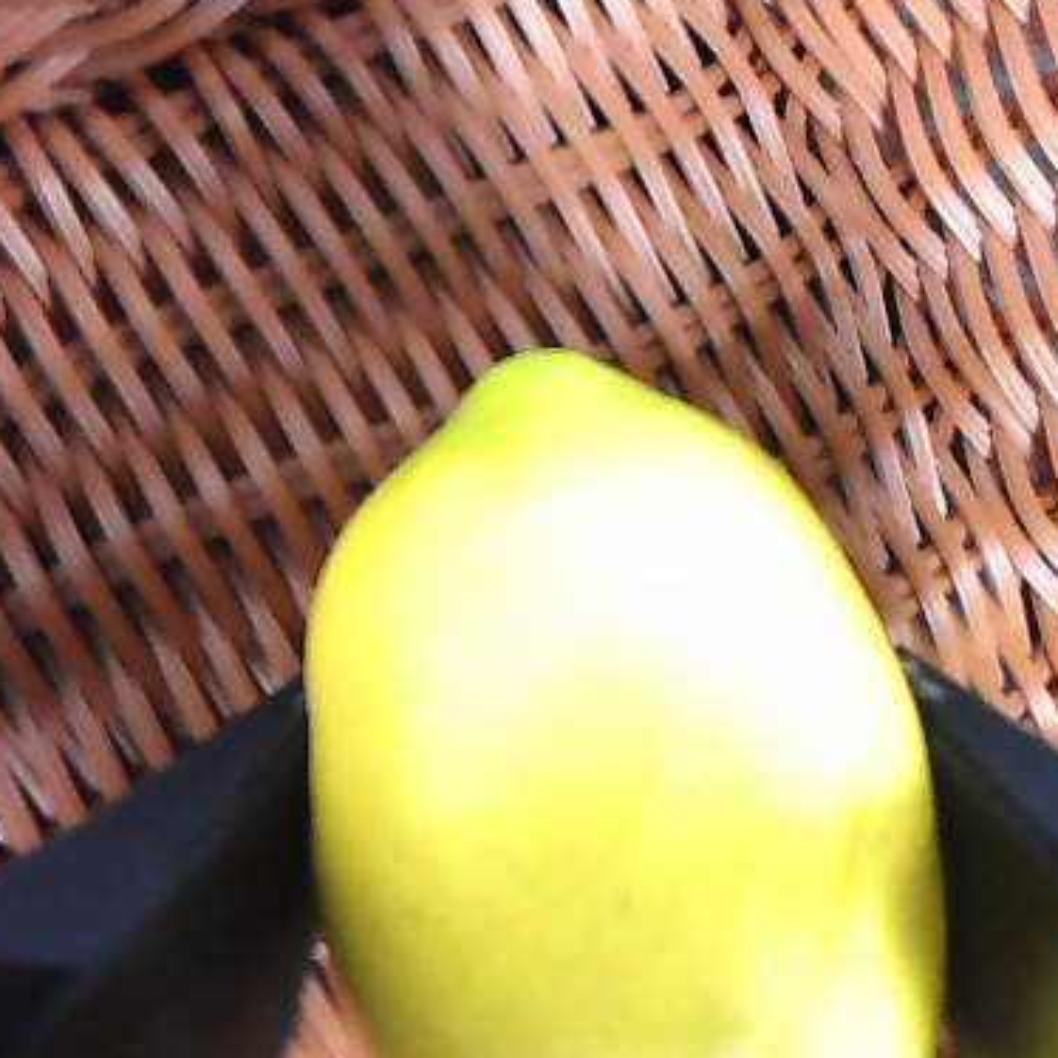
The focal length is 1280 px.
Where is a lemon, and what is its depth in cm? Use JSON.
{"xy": [629, 742], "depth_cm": 9.2}
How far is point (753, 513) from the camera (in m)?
0.103
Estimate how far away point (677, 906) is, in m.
0.090
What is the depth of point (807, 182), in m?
0.157
